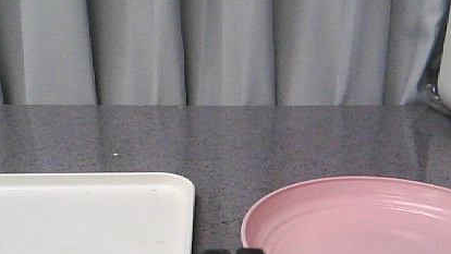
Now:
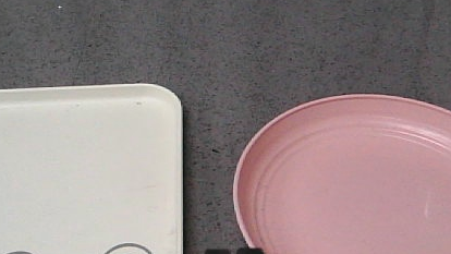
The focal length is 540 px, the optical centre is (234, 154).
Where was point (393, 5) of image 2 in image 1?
[387, 140]
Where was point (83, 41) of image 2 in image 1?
[108, 154]
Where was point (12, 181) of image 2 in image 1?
[28, 235]
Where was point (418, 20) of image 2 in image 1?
[411, 148]
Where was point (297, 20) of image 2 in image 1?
[301, 146]
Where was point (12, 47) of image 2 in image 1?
[43, 157]
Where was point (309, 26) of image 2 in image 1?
[312, 150]
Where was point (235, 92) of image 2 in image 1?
[244, 186]
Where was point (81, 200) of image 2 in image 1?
[92, 249]
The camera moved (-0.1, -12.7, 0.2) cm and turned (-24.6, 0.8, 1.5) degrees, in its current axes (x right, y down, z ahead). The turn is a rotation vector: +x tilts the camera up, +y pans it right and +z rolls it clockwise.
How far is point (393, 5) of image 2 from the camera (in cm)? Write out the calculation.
Match in image 1: (387, 140)
Lens distortion: small
Without the rotation = (387, 140) rotated by (24.6, -0.8, -1.5) degrees = (392, -114)
Disparity in y = -114 - 5 = -119 px
Pixels from centre = -114 - 154 = -268 px
Depth = (focal length · move down - pixels from centre · move ahead) / disparity = (540 · (-12.7) - (-268) · 0.2) / (-119) = (-6858 - (-53.6)) / (-119) = -6804.4 / (-119) = 57.2 cm
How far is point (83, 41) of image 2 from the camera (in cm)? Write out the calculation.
Match in image 1: (108, 154)
Lens distortion: small
Without the rotation = (108, 154) rotated by (24.6, -0.8, -1.5) degrees = (84, -90)
Disparity in y = -90 - 41 = -131 px
Pixels from centre = -90 - 154 = -244 px
Depth = (focal length · move down - pixels from centre · move ahead) / disparity = (540 · (-12.7) - (-244) · 0.2) / (-131) = (-6858 - (-48.8)) / (-131) = -6809.2 / (-131) = 52.0 cm
